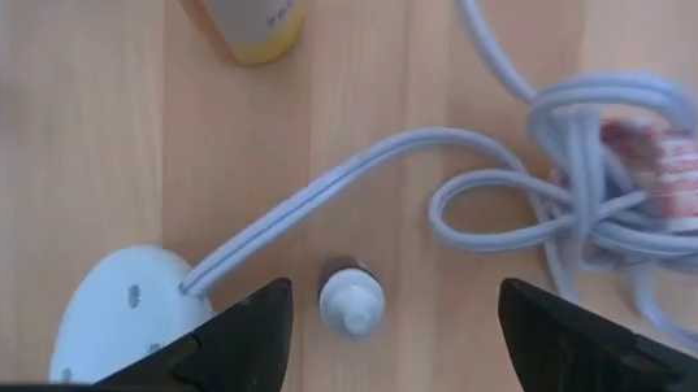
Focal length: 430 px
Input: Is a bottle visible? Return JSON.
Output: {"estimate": true}
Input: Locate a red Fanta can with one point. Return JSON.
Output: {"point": null}
